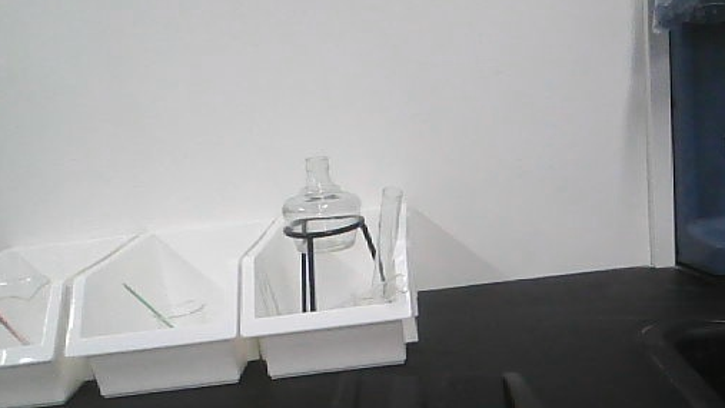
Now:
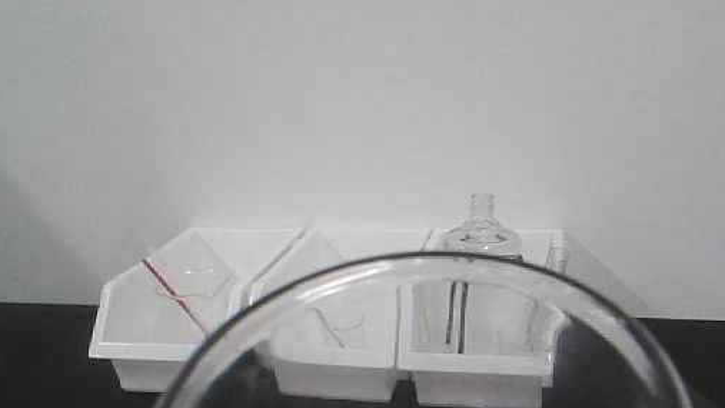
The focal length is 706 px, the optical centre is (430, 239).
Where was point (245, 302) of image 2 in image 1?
[66, 300]
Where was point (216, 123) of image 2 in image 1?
[27, 127]
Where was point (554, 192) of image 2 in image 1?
[392, 165]
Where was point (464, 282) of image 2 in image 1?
moved
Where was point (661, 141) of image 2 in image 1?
[485, 104]
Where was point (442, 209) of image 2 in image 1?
[283, 194]
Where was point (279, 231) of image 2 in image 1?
[109, 237]
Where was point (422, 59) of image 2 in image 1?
[244, 41]
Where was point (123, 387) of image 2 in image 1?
out of view
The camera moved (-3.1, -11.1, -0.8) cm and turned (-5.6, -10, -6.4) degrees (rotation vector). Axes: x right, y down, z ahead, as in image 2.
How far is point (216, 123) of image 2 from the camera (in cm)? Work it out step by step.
Match in image 1: (27, 127)
Lens distortion: small
With the camera's turn undone = (27, 127) rotated by (5.6, 10, 6.4) degrees = (187, 31)
Parallax in y = 31 - 123 = -92 px
Pixels from centre = 31 - 239 = -208 px
Depth = (focal length * move down - pixels from centre * move ahead) / parallax = (706 * (-11.1) - (-208) * (-0.8)) / (-92) = (-7836.6 - 166.4) / (-92) = -8003 / (-92) = 87.0 cm
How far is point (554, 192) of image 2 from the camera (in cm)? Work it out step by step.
Match in image 1: (392, 165)
Lens distortion: small
With the camera's turn undone = (392, 165) rotated by (5.6, 10, 6.4) degrees = (529, 97)
Parallax in y = 97 - 192 = -95 px
Pixels from centre = 97 - 239 = -142 px
Depth = (focal length * move down - pixels from centre * move ahead) / parallax = (706 * (-11.1) - (-142) * (-0.8)) / (-95) = (-7836.6 - 113.6) / (-95) = -7950.2 / (-95) = 83.7 cm
